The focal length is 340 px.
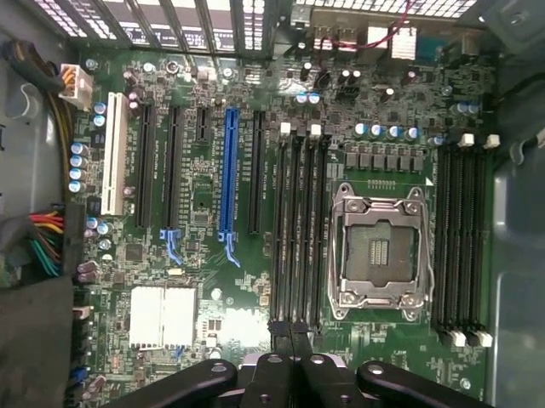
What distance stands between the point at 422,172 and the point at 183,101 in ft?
0.623

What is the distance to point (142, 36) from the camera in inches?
9.09

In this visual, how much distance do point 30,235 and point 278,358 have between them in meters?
0.172

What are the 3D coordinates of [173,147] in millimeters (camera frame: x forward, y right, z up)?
(242, -71, 44)

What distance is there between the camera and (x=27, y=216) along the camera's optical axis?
0.196 metres

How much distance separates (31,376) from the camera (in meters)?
0.181

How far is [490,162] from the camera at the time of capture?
26.0cm

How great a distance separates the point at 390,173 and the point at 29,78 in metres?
0.244

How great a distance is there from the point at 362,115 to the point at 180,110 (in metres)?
0.137

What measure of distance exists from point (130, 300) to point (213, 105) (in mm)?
156

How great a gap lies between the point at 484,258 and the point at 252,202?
0.187 meters

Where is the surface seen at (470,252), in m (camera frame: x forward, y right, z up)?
(0.259, 0.155, -0.035)

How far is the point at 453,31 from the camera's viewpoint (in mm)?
238

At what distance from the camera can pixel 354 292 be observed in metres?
0.250

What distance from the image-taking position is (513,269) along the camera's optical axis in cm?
24.2

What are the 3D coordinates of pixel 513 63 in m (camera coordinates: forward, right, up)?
(0.246, 0.179, 0.107)

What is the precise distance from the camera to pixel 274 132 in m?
0.252

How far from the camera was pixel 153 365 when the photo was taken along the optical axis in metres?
0.244
